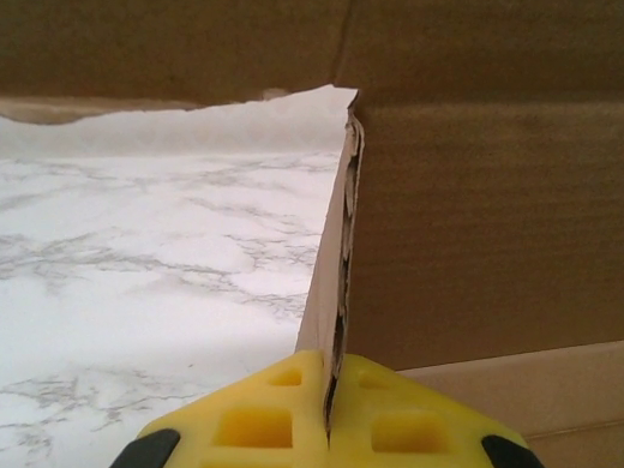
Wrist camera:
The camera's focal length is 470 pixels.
Where along the depth axis is the spot at (3, 397), counting from the camera? Use a full sentence. Seen from the camera, the spot at (3, 397) lies at a depth of 242mm.
Given the spot at (387, 409) and the spot at (160, 251), return the one closer to the camera. Use a full sentence. Weighing the spot at (387, 409) against the spot at (160, 251) for camera distance, the nearer is the spot at (387, 409).
Does the spot at (142, 263) or the spot at (349, 414) sit farther from the camera? Use a full sentence. Comparing the spot at (142, 263) with the spot at (349, 414), the object at greater depth is the spot at (142, 263).
